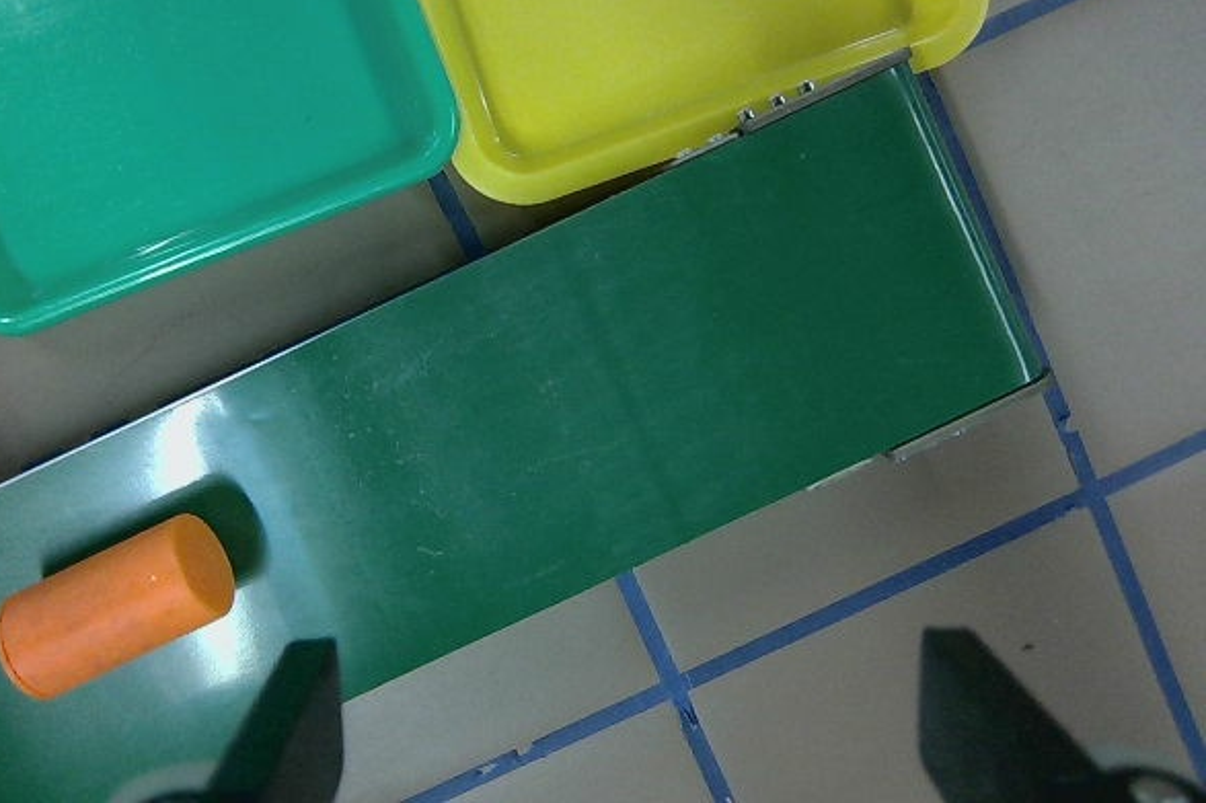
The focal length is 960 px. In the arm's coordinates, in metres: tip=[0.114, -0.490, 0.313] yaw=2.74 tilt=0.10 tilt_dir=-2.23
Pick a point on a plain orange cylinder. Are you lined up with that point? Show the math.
Plain orange cylinder: pixel (163, 582)
Spot straight below the gripper: (568, 438)
Gap right in the image ~ -0.161 m
Gap up in the image ~ -0.048 m
Image right, in the arm's axes = (cos(yaw), sin(yaw)) = (cos(2.74), sin(2.74)) = (-0.920, 0.391)
Image up, in the arm's axes = (-sin(yaw), cos(yaw)) = (-0.391, -0.920)
Move = gap right * image right + gap up * image up = -0.161 * (-0.920, 0.391) + (-0.048) * (-0.391, -0.920) = (0.167, -0.019) m
New position = tip + move = (0.114, -0.490) + (0.167, -0.019) = (0.281, -0.509) m
Length of the move = sqrt(0.167**2 + (-0.019)**2) = 0.168 m
Lined up (within 0.02 m)? 0.168 >= 0.02, so no
